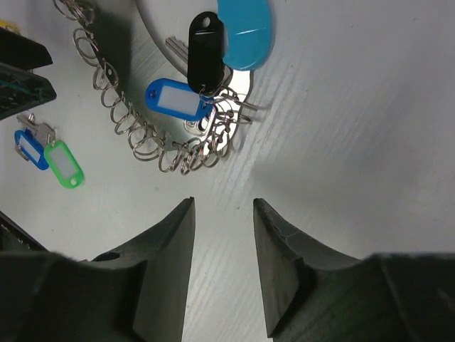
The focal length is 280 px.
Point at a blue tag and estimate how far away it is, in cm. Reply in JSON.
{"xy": [171, 97], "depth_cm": 18.0}
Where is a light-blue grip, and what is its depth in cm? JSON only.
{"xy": [247, 19], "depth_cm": 15.2}
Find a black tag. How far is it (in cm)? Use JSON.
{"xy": [206, 46], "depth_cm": 16.5}
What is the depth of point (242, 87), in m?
0.164
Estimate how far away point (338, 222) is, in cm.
15.9
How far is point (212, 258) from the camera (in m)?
0.208
